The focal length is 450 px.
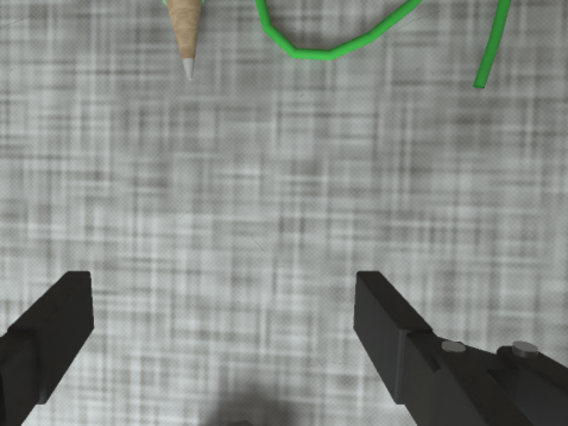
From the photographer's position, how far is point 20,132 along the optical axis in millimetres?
185

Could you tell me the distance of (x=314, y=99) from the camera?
18.5 cm

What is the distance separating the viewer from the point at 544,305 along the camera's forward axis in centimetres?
19.1

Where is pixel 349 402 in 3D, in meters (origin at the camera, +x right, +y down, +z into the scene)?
(0.026, 0.078, 0.193)

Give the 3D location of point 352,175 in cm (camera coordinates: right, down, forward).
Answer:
(2.7, -1.5, 18.7)

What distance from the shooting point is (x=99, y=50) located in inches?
7.19

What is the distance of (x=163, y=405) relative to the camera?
193 millimetres

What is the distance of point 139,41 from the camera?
0.599ft

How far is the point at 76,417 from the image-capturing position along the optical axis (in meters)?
0.193

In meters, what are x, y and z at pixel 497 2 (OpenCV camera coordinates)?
(0.081, -0.081, 0.183)

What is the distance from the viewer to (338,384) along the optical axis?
193 mm

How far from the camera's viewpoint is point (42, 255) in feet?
0.618
